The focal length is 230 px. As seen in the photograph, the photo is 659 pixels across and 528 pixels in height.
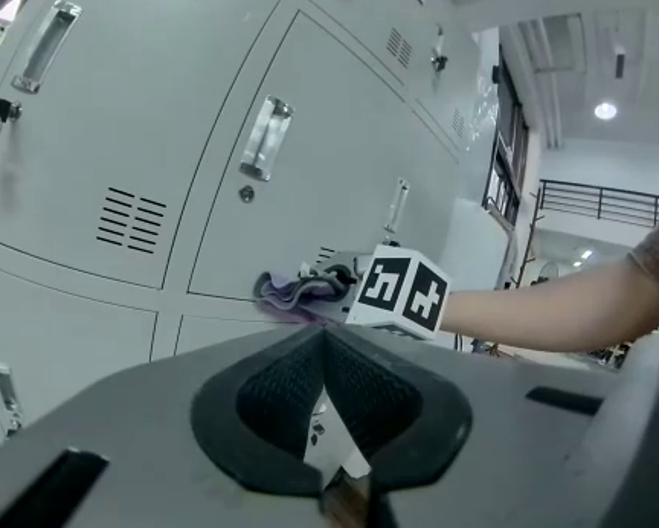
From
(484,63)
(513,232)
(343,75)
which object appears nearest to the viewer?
(343,75)

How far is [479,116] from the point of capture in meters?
0.74

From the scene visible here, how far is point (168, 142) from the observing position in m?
0.19

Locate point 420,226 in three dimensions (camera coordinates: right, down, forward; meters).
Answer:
(0.214, -0.083, 0.518)

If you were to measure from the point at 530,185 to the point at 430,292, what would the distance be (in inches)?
266.84

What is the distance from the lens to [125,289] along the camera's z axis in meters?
0.22

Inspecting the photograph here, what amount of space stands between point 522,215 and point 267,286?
21.177 ft

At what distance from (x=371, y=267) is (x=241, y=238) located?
166 mm

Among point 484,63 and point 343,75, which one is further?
point 484,63

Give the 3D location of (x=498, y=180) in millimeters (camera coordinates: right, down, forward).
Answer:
(2942, -1302, 3316)

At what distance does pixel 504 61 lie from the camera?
8.955 feet

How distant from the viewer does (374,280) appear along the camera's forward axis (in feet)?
0.77

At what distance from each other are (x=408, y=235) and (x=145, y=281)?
48.1cm

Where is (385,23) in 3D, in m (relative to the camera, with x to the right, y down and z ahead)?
(0.116, -0.442, 0.282)

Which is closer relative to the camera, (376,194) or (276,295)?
(276,295)

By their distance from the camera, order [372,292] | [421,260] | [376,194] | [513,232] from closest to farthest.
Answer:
[421,260] < [372,292] < [376,194] < [513,232]

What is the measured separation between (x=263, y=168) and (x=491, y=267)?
96.1 centimetres

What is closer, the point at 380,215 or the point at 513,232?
the point at 380,215

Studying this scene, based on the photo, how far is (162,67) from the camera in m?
0.15

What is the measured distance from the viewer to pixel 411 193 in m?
0.46

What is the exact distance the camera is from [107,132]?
15.0cm

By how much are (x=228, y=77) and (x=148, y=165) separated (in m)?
0.14

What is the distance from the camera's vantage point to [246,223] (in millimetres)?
279
